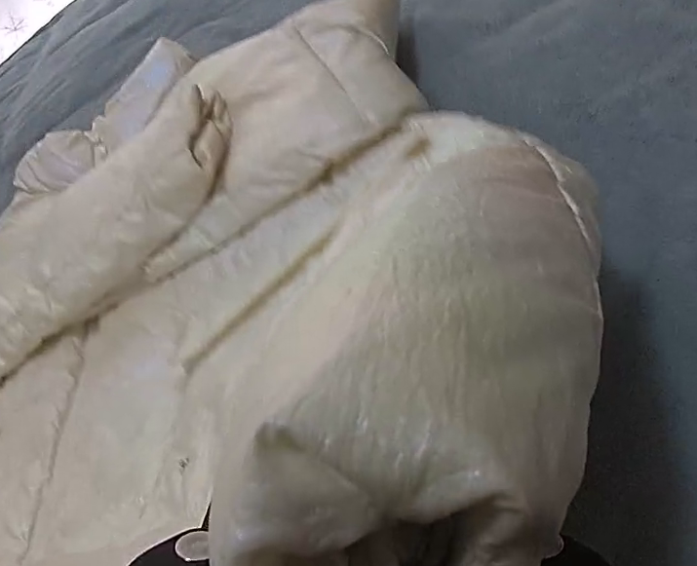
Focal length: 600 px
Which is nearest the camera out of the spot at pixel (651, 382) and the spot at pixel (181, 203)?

the spot at pixel (651, 382)

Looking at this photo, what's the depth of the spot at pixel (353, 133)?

approx. 438 mm

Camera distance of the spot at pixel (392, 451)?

approx. 71 mm

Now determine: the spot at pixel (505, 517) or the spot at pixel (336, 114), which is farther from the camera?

the spot at pixel (336, 114)

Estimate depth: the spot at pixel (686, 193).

approx. 320 mm

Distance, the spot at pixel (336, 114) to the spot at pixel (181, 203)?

approx. 157 mm

